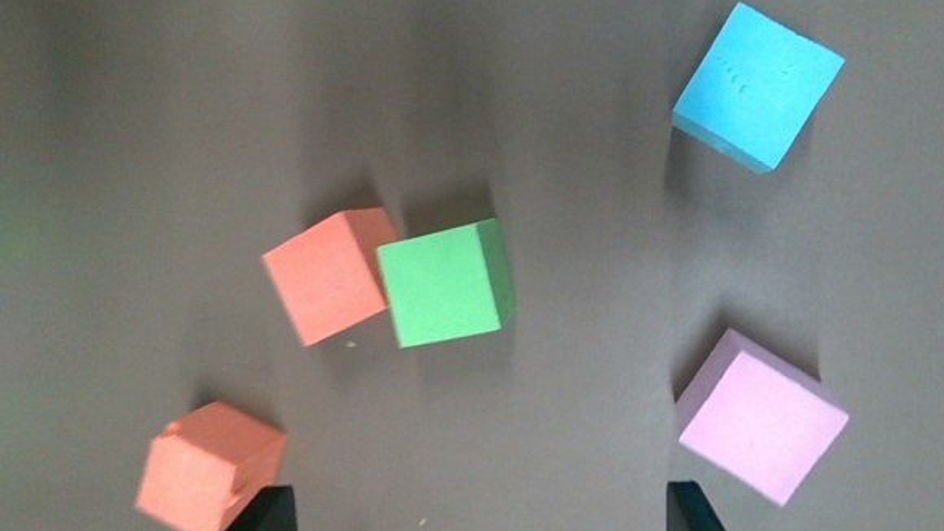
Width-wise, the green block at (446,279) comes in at 3 inches.
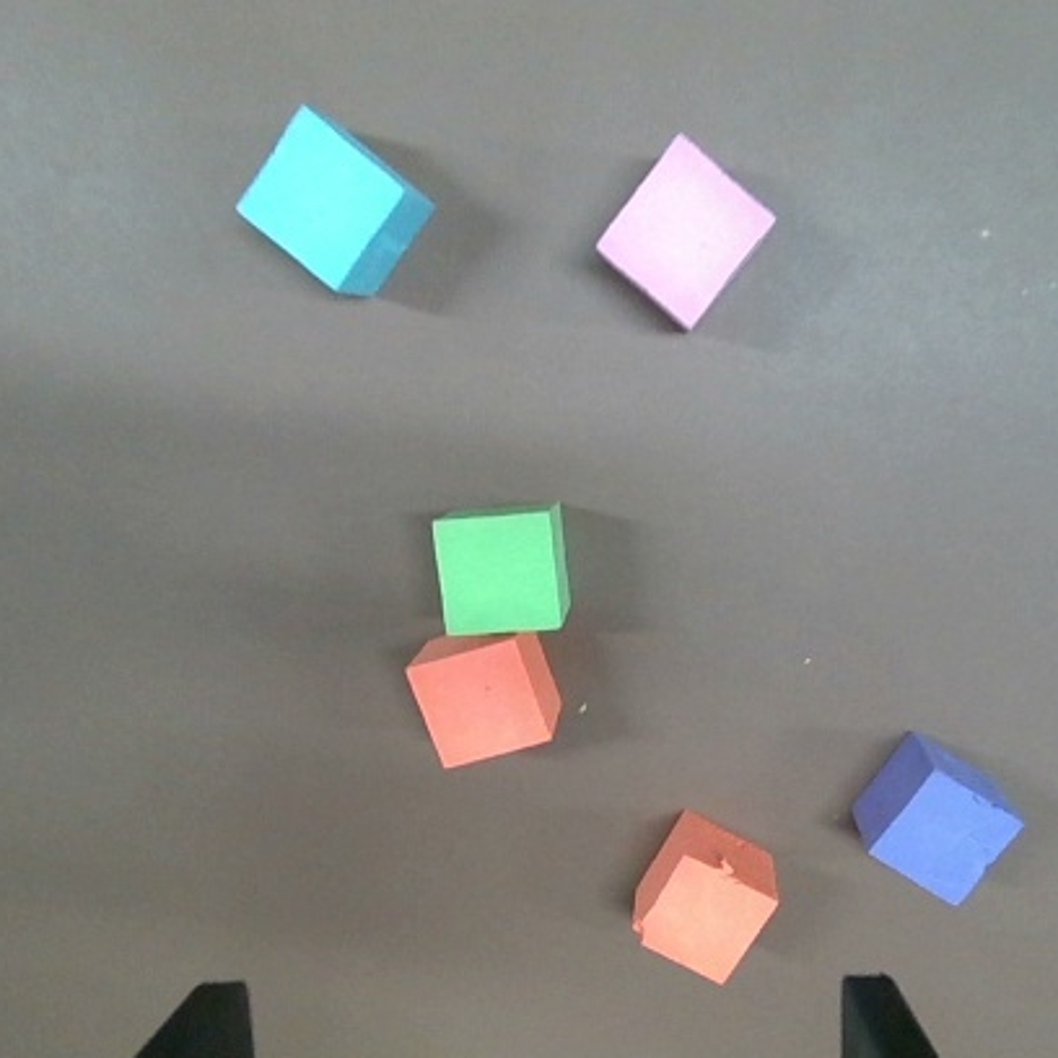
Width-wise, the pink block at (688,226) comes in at 2 inches.
